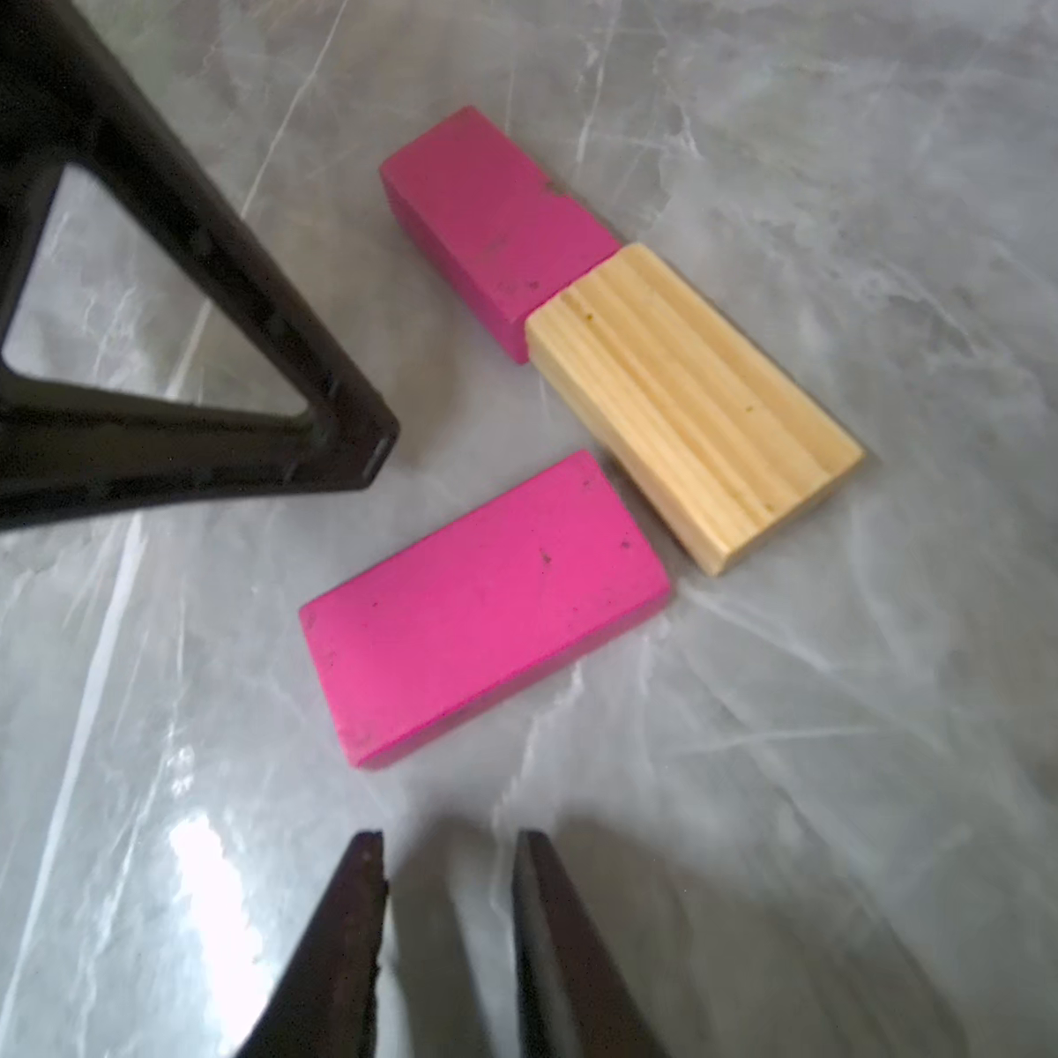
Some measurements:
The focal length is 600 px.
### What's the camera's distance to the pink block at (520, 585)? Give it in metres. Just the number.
0.101

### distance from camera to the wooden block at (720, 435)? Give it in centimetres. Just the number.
10.4

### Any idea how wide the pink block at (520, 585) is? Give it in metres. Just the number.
0.029

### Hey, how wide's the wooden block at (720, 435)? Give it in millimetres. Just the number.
31

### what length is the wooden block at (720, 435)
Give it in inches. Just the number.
2.3

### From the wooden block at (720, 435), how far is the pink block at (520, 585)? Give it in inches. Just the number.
1.7

